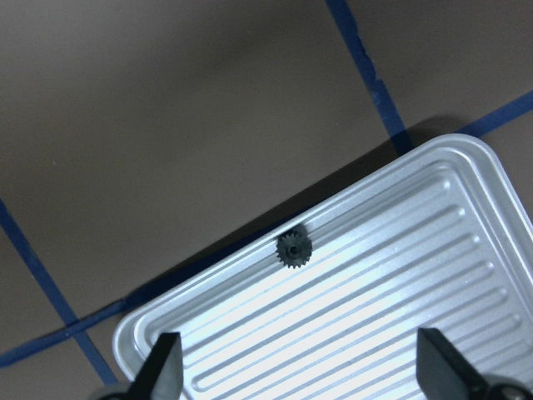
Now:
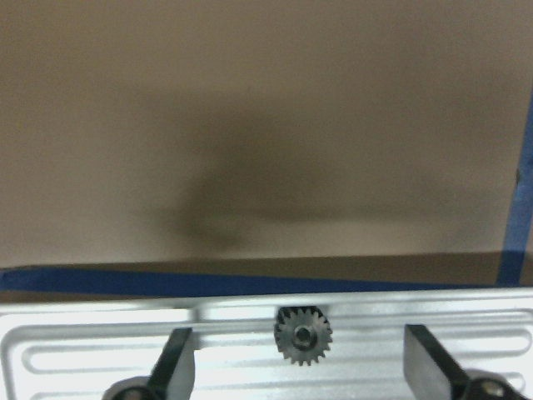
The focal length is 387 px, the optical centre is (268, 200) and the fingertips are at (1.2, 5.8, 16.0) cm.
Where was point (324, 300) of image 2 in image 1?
[298, 221]
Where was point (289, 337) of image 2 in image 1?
[284, 255]
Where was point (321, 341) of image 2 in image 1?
[304, 249]
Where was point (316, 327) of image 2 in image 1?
[297, 242]
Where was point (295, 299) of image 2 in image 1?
[283, 229]
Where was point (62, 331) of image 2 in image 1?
[170, 315]
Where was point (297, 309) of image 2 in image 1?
[283, 237]
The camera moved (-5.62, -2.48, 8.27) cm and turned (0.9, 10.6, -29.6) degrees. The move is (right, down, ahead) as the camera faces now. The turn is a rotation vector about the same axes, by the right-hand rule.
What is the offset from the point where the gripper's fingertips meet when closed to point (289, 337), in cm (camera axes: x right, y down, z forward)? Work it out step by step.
Match in image 1: (284, 255)
Lens distortion: small
Corrected for the turn = (284, 255) rotated by (-0.9, -10.6, 29.6) degrees = (184, 244)
Shift in x = 184 - 289 = -105 px
Pixels from centre = 184 - 268 = -84 px
Depth = (focal length * move right - pixels from centre * move ahead) / shift = (387 * (-5.62) - (-84) * 8.27) / (-105) = (-2174.94 - (-694.68)) / (-105) = -1480.26 / (-105) = 14.1 cm
Right of the camera = (x - centre x) * depth / focal length = (289 - 268) * 14.1 / 387 = 0.8 cm
Down from the camera = (y - centre y) * depth / focal length = (337 - 200) * 14.1 / 387 = 5.0 cm
Offset = (right, down, depth) - fingertips = (0.8, 5.0, 14.1) - (1.2, 5.8, 16.0) = (-0.4, -0.8, -1.9) cm
Between the fingers? yes
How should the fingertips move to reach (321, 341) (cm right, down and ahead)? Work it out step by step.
Match in image 1: (304, 249)
Lens distortion: small
Corrected for the turn = (304, 249) rotated by (-0.9, -10.6, 29.6) degrees = (205, 249)
Shift in x = 205 - 321 = -116 px
Pixels from centre = 205 - 268 = -63 px
Depth = (focal length * move right - pixels from centre * move ahead) / shift = (387 * (-5.62) - (-63) * 8.27) / (-116) = (-2174.94 - (-521.01)) / (-116) = -1653.93 / (-116) = 14.3 cm
Right of the camera = (x - centre x) * depth / focal length = (321 - 268) * 14.3 / 387 = 2.0 cm
Down from the camera = (y - centre y) * depth / focal length = (341 - 200) * 14.3 / 387 = 5.2 cm
Offset = (right, down, depth) - fingertips = (2.0, 5.2, 14.3) - (1.2, 5.8, 16.0) = (0.8, -0.6, -1.7) cm
Between the fingers? yes
